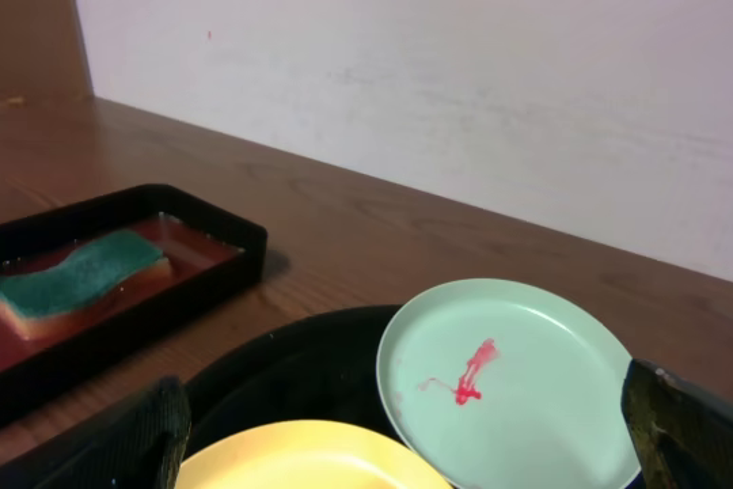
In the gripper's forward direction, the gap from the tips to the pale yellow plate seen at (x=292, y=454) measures 0.11 m.
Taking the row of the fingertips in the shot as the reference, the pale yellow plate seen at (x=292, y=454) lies below it.
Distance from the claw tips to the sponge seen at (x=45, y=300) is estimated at 0.34 m.
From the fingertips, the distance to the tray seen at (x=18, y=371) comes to 0.27 m.
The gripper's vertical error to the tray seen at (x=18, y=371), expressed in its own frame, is 0.10 m down.
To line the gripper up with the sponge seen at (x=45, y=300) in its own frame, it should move 0.26 m left and 0.10 m down.
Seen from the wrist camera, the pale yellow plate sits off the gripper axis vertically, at 0.15 m down.
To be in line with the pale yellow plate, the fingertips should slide 0.06 m left.
